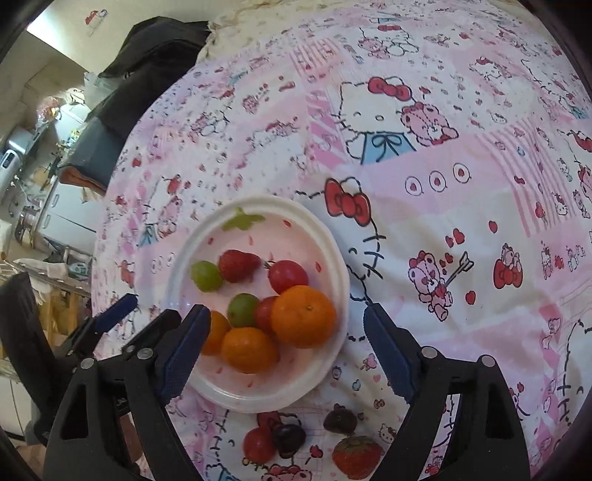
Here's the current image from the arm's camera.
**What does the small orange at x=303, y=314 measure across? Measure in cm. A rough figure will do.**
About 4 cm.

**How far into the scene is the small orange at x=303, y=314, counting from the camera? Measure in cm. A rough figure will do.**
About 14 cm.

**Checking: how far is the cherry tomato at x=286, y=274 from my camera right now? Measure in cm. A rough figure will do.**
About 17 cm.

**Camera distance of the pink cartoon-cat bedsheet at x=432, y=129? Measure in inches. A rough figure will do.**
About 6 in.

